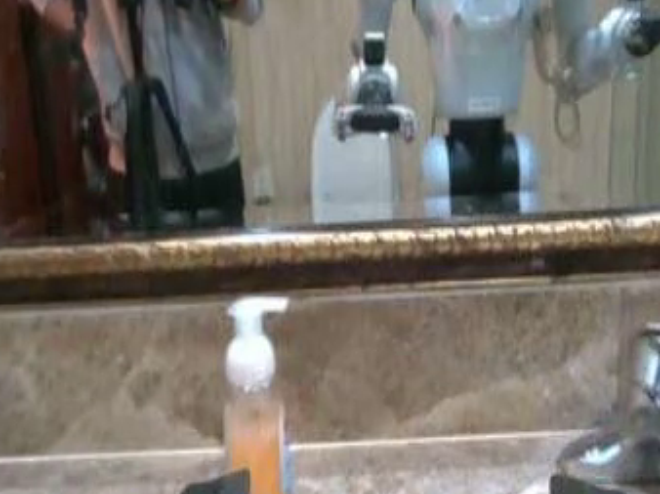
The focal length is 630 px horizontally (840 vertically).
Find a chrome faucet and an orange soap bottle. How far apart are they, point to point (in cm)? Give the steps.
Chrome faucet: pixel (649, 444), depth ≈ 44.7 cm
Orange soap bottle: pixel (254, 438), depth ≈ 42.7 cm
Gap across the image ≈ 27.7 cm
Depth gap = 44.7 - 42.7 = 2.0 cm
Distance = √(gap across the image² + depth gap²) = √(27.7² + 2.0²) = 27.8 cm
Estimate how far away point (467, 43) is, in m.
0.960
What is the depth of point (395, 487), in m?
0.482
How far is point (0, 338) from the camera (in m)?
0.519
